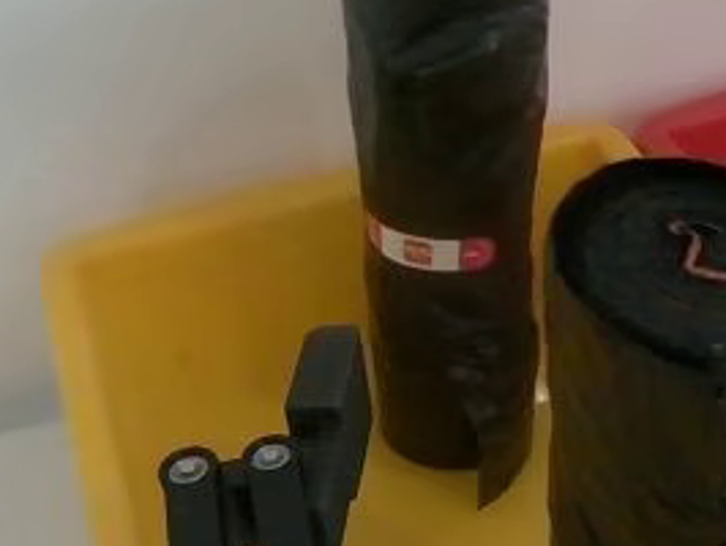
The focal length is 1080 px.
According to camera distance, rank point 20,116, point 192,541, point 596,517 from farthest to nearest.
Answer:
point 20,116, point 596,517, point 192,541

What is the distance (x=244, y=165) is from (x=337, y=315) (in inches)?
2.31

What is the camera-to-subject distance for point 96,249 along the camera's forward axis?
0.33 m

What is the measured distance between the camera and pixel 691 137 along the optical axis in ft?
1.19

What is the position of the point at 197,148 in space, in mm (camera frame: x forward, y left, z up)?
(338, 48, 38)

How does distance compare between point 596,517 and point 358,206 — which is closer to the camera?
point 596,517

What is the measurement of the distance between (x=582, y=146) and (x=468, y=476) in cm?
11.4

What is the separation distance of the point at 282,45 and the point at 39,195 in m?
0.08

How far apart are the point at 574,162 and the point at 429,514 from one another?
0.12 meters

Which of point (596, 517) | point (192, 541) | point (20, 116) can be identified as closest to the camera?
point (192, 541)

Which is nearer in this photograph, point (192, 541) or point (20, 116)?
point (192, 541)

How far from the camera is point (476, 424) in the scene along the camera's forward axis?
0.31 metres

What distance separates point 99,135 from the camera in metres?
0.33

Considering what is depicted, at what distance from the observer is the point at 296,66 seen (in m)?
0.33

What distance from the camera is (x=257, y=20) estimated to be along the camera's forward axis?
31.5 centimetres

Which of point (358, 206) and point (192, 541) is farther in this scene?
point (358, 206)

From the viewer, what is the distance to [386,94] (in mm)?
254

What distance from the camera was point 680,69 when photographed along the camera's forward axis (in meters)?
0.37

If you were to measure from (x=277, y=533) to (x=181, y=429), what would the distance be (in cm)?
22.0

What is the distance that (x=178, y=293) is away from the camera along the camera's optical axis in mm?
345

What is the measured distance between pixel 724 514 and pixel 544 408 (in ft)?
0.56

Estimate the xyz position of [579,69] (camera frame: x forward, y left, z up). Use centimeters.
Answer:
(35.6, -7.3, 6.9)

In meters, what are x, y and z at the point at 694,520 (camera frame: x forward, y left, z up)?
(0.173, -0.055, -0.041)
